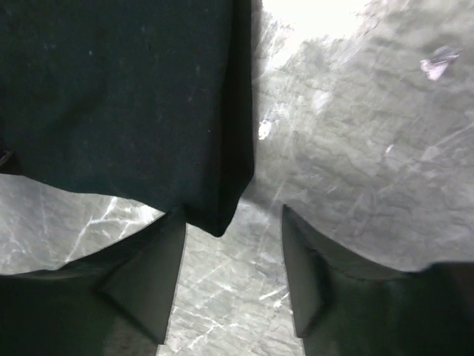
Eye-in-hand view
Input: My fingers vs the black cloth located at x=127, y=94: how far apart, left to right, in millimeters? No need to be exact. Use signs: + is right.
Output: -62
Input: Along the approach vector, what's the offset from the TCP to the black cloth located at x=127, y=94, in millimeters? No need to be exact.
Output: 62
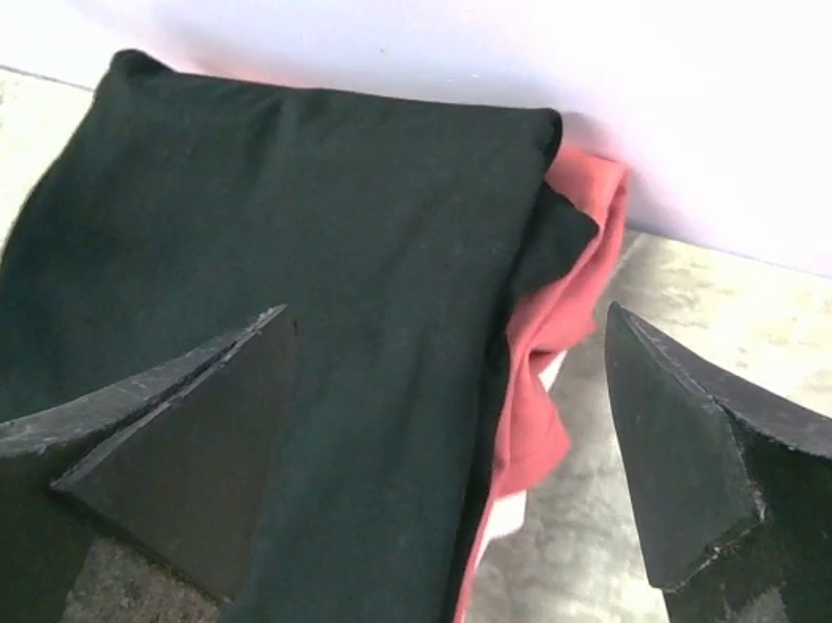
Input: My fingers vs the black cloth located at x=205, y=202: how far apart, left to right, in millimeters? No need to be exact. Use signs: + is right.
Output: -110
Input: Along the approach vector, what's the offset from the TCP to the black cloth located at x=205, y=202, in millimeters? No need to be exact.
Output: 105
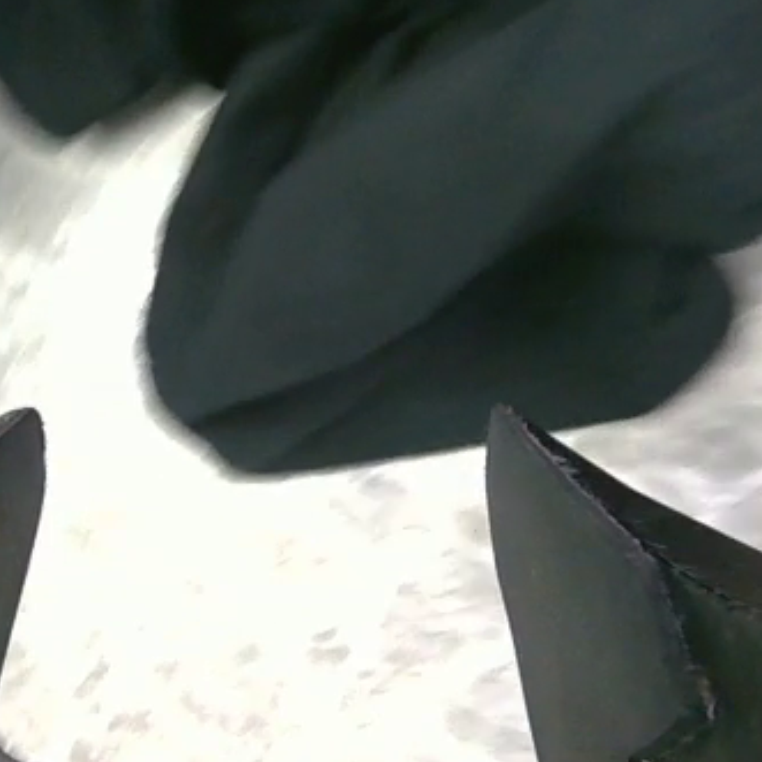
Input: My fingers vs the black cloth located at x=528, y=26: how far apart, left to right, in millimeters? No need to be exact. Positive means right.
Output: 51
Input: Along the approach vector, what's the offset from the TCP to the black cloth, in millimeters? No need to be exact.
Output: 77
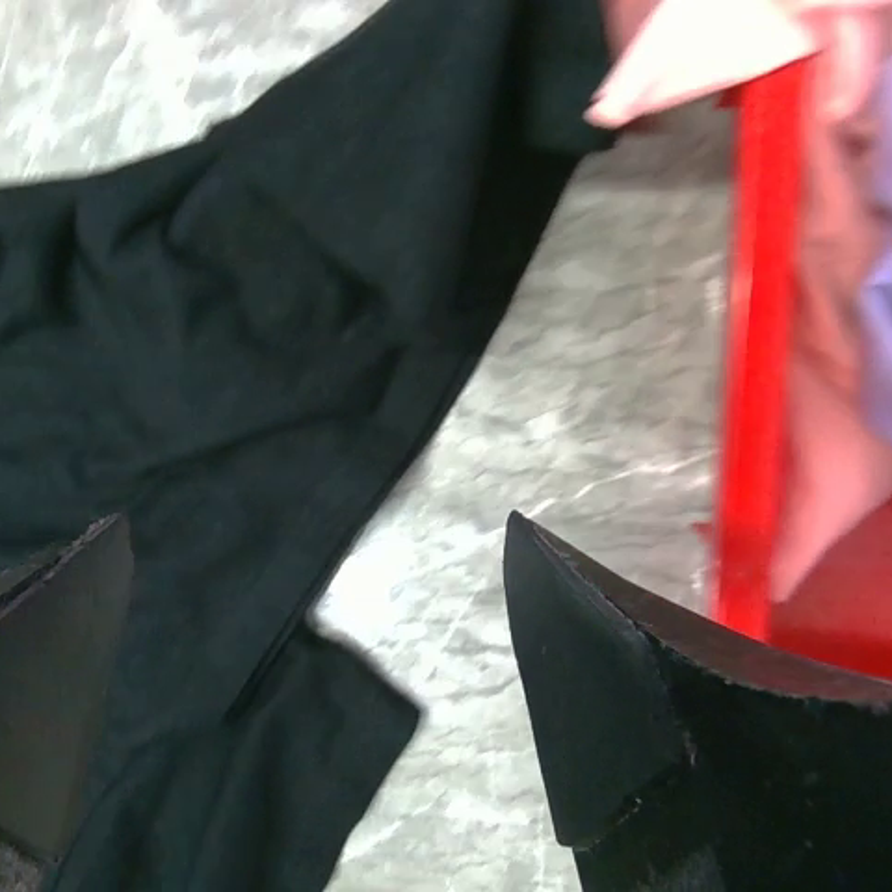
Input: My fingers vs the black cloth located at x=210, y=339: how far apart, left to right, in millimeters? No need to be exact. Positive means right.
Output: -46
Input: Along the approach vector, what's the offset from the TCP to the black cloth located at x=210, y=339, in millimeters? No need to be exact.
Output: 133
